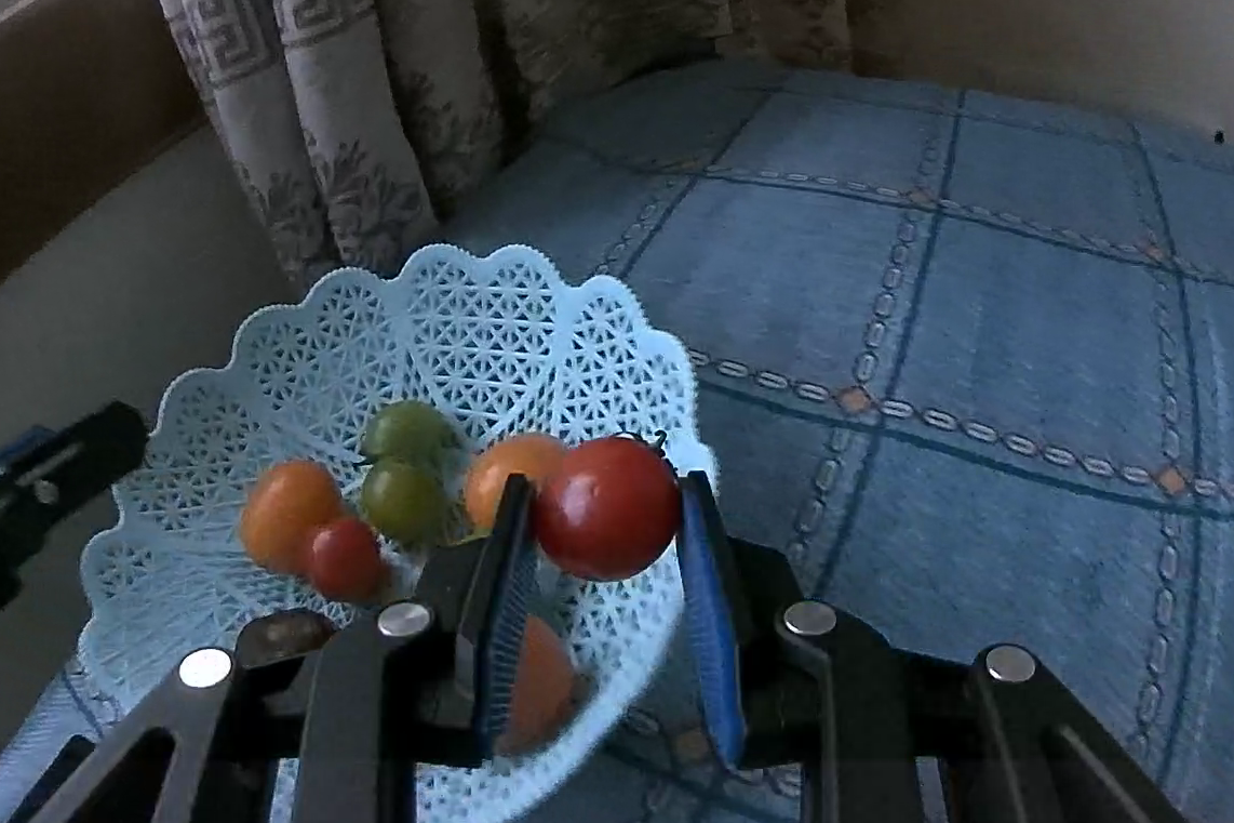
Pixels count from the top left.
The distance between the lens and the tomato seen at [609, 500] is 4.4 in.
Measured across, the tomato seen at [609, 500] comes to 0.9 in.
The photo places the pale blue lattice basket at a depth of 10.0 in.
